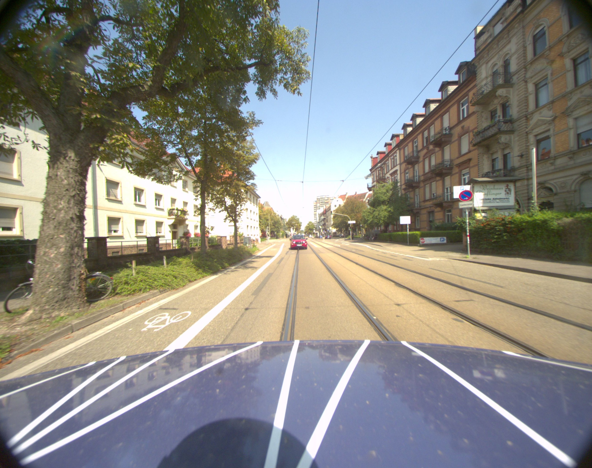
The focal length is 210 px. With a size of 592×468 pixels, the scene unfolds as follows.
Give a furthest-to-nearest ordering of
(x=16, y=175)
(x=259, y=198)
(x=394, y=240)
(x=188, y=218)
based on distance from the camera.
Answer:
(x=259, y=198)
(x=188, y=218)
(x=394, y=240)
(x=16, y=175)

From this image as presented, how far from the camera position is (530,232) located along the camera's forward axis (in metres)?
9.67

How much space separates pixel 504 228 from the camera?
10.9m

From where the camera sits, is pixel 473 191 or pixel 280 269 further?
pixel 473 191

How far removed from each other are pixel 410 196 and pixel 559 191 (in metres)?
18.4

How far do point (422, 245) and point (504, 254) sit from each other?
843 centimetres

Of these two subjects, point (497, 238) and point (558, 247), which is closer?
point (558, 247)

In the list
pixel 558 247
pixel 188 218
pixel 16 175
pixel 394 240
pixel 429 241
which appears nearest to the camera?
pixel 558 247

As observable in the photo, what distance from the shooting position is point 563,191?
43.5ft

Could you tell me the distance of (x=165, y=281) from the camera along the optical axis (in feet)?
22.3

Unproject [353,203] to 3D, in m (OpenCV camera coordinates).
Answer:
(17.59, -10.05, 64.83)

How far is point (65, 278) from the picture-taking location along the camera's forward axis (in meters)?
4.31

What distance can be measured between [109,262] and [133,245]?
1075 cm

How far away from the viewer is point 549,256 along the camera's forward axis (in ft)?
29.8

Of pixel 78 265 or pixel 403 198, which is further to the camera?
pixel 403 198

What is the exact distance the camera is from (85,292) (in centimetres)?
492

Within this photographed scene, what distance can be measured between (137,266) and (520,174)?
26.7m

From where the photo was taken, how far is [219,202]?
15.7 m

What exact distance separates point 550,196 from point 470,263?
9.53 meters

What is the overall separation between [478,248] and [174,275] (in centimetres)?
1626

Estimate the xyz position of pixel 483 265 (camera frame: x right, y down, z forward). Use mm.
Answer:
(8634, 1367, 9617)

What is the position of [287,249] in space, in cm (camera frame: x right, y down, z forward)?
(-109, 151, 2319)

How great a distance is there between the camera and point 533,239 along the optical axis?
9.58 metres
